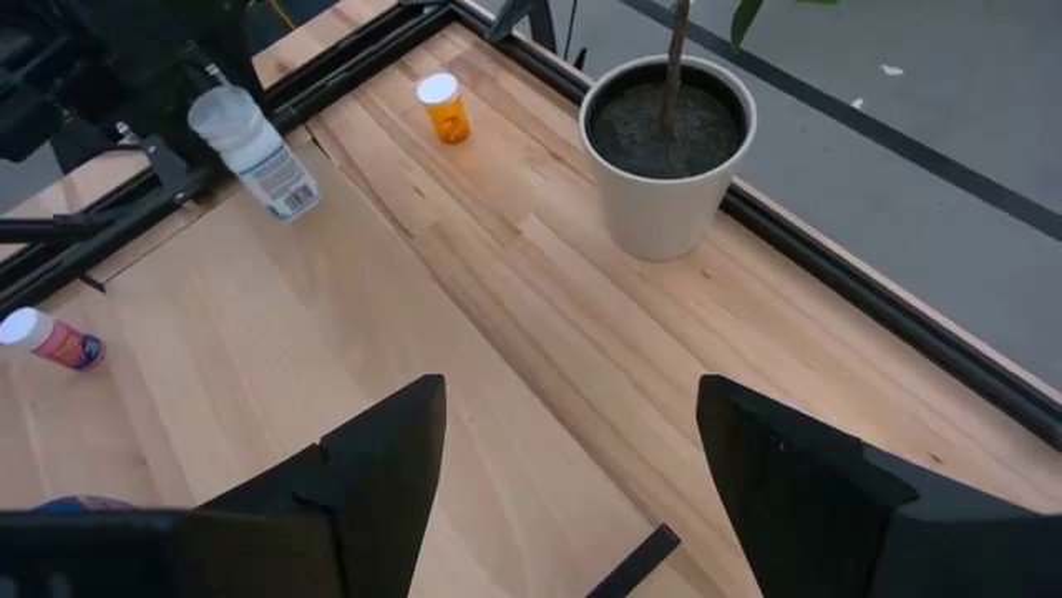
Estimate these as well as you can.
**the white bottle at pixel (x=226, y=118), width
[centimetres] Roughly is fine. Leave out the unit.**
4

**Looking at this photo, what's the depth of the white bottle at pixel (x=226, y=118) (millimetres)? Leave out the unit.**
322

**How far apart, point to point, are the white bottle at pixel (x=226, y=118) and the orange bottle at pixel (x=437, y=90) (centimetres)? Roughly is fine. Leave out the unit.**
29

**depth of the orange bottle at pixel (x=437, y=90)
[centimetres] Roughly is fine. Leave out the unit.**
57

